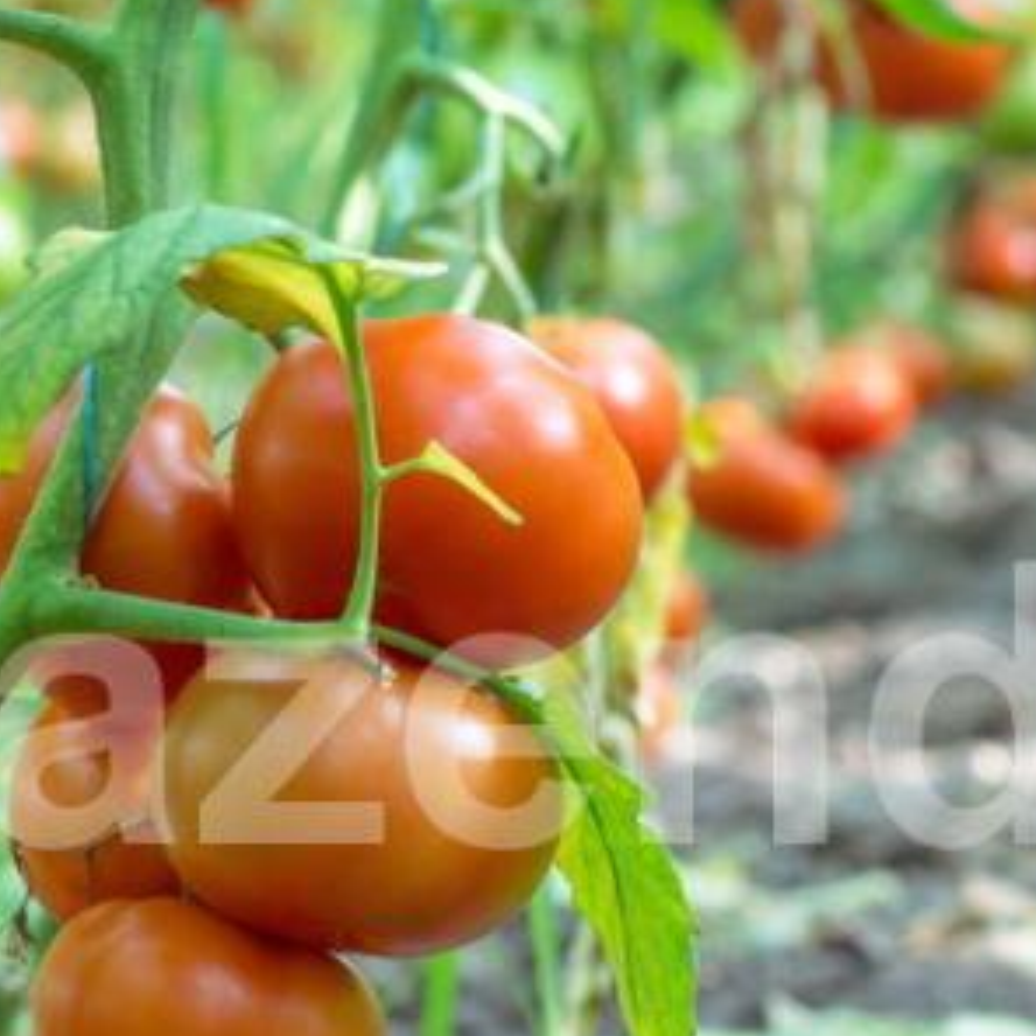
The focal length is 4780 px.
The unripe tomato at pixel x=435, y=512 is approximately 7 cm in width.
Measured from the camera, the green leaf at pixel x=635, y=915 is 85 cm away.
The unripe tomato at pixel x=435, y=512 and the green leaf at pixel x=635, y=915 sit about 9 cm from each other.
